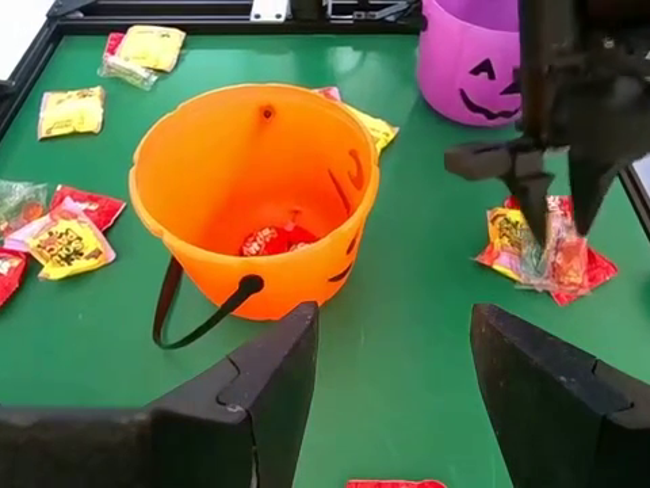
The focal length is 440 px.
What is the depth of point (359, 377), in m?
0.36
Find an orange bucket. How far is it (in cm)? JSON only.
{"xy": [256, 160], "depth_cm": 40.9}
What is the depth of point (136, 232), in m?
0.44
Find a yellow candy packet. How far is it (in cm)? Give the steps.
Location: (72, 109)
Endpoints: (40, 115), (103, 109)
Size in pixels = √((103 − 40)² + (115 − 109)²) = 63 px
Real size ≈ 7.7 cm
Depth = focal length × real size / size in pixels = 440 × 7.7 / 63 = 53.8 cm
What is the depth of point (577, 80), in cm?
30.0
